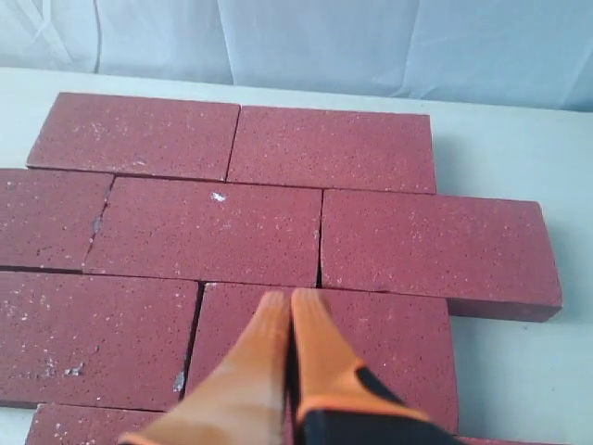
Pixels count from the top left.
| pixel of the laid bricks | (208, 233) |
